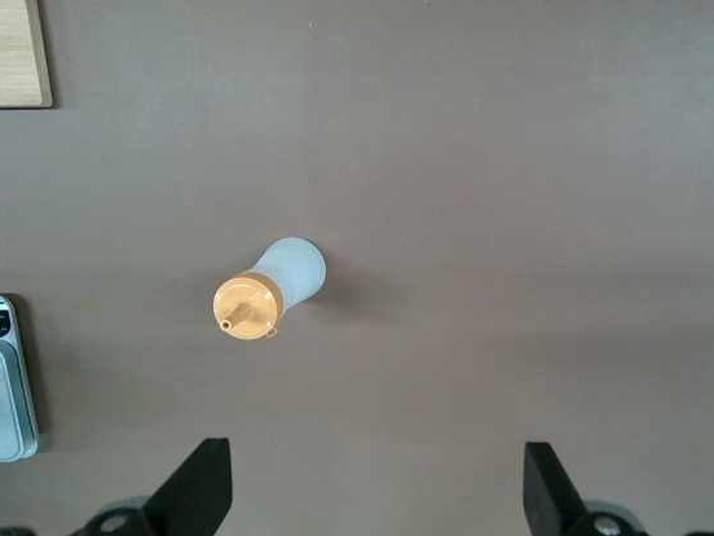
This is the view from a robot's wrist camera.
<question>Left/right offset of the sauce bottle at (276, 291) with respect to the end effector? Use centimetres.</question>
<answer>left 10.1 centimetres</answer>
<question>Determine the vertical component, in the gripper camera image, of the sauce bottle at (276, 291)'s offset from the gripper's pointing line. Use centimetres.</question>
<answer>up 1.3 centimetres</answer>
